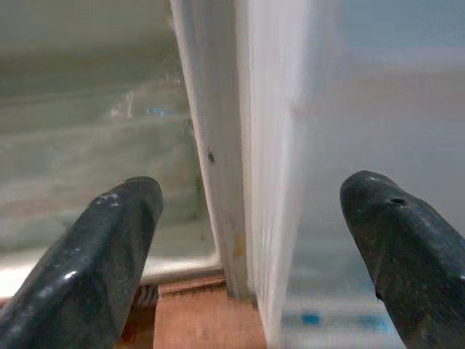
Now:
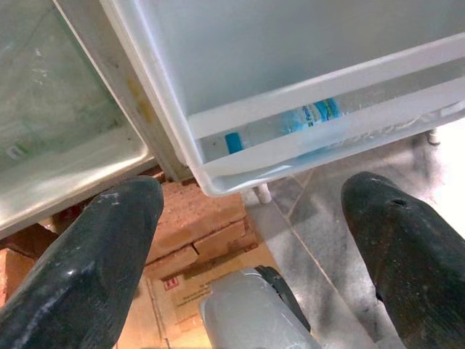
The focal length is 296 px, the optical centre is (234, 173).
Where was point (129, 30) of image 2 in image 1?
[278, 258]
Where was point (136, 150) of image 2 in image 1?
[206, 253]
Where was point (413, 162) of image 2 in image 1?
out of view
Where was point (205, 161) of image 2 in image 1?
[283, 329]
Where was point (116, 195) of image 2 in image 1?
on the gripper
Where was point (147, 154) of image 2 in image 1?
[215, 263]
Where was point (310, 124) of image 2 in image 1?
hidden
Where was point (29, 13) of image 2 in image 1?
[167, 135]
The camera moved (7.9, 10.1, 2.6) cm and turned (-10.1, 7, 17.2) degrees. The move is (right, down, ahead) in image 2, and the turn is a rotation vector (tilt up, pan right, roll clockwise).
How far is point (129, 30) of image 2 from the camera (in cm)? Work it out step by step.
Same point in image 1: (278, 258)
Lens distortion: small
Without the rotation = (278, 258) rotated by (10.1, -7, -17.2) degrees = (256, 193)
Disparity in y = 193 − 30 = 163 px
Pixels from centre = 193 − 173 = 20 px
Depth = (focal length × move down − pixels from centre × move ahead) ÷ disparity = (296 × 10.1 − 20 × 2.6) ÷ 163 = (2989.6 − 52) ÷ 163 = 2937.6 ÷ 163 = 18.0 cm
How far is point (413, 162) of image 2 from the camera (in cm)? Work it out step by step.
Same point in image 1: out of view, so can't triangulate
Estimated depth ≈ 70.8 cm
